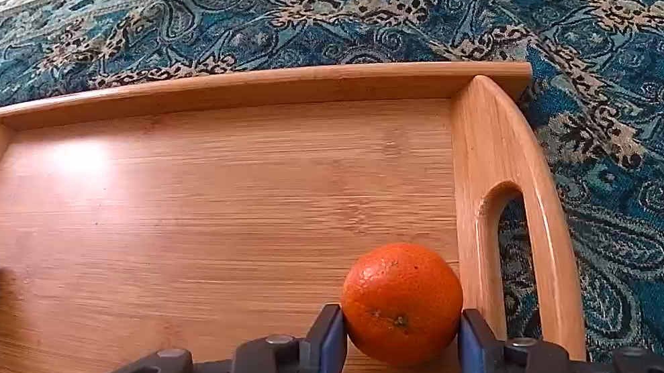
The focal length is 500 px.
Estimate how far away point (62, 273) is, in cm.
20.3
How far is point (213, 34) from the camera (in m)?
0.323
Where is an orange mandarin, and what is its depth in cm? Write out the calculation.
Location: (401, 302)
Edge pixels: (387, 364), (413, 244)
Size in pixels = sqrt((413 - 387)^2 + (364 - 244)^2) = 123 px
Physical size ≈ 3.6 cm
Distance from the camera = focal length * physical size / size in pixels = 500 * 3.6 / 123 = 14.6 cm
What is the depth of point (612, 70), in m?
0.282
